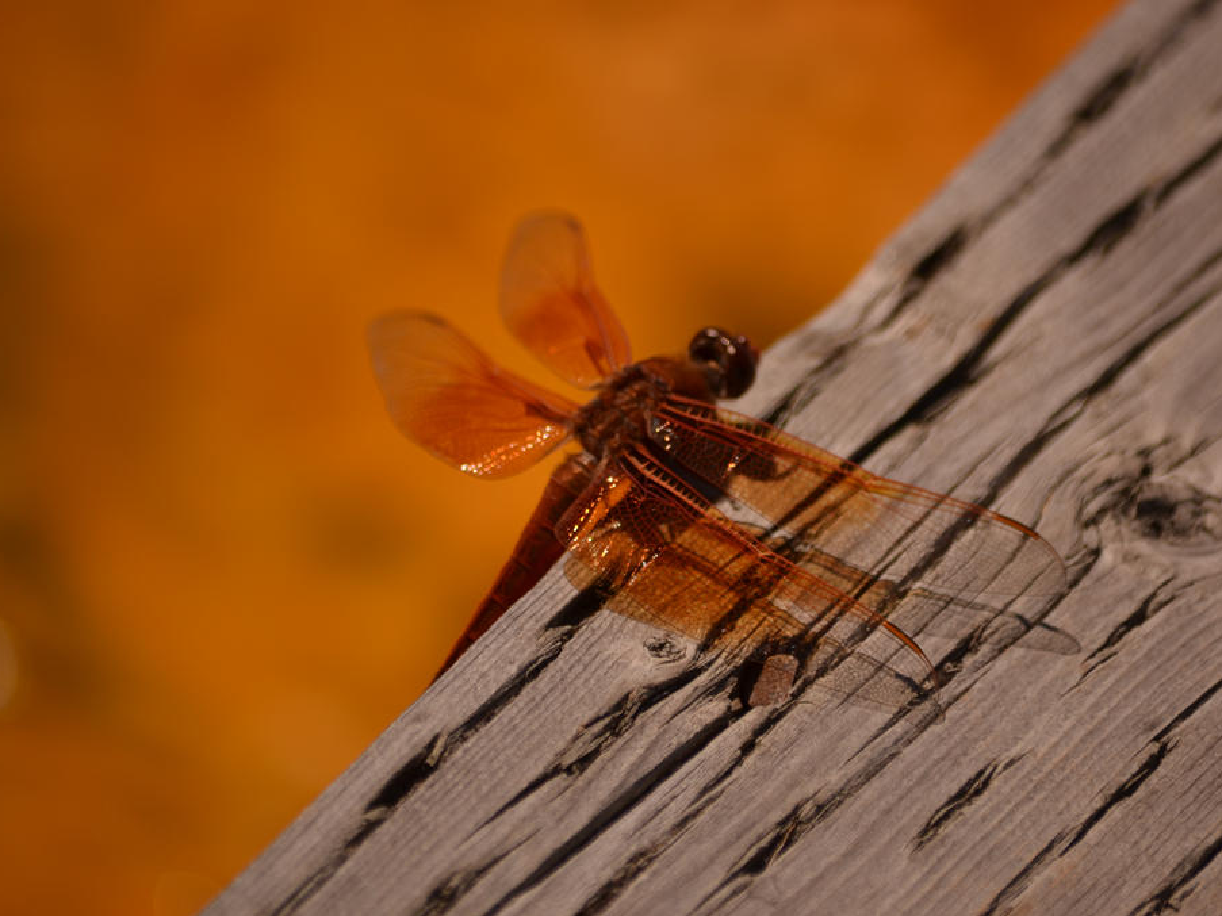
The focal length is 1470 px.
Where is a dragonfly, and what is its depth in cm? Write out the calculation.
Position in the image: (696, 489)
Edges: (375, 324), (1023, 617)
Span in the image = sqrt((1023 - 375)^2 + (617 - 324)^2) = 711 px
Real span ≈ 6.0 cm
Depth = focal length * real span / span in the image = 1470 * 6.0 / 711 = 12.4 cm
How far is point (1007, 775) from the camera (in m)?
0.106
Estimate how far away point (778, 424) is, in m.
0.128
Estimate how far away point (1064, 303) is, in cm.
13.0
